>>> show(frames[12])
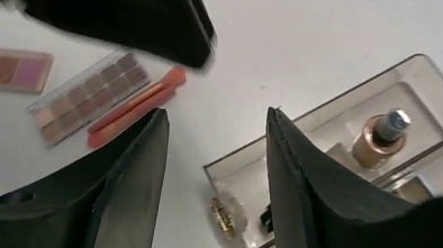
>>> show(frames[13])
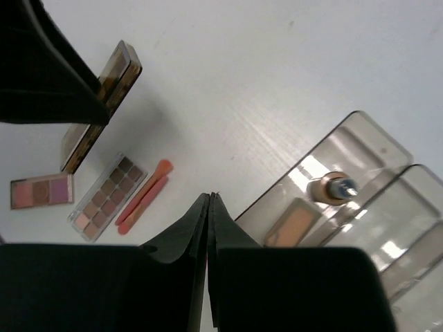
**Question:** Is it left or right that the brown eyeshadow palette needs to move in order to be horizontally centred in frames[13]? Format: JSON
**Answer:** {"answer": "right"}

